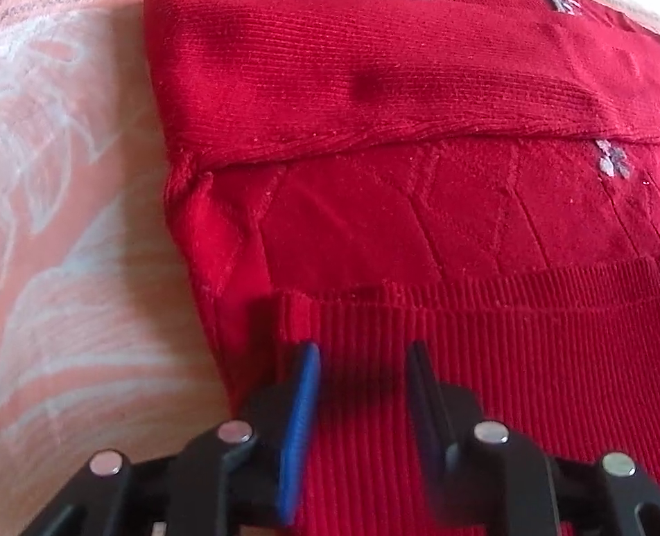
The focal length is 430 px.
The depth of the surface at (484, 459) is 7.0 cm.
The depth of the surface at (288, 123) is 16.7 cm.
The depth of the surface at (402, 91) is 18.6 cm.
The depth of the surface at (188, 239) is 13.9 cm.
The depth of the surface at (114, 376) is 12.4 cm.
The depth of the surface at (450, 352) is 13.4 cm.
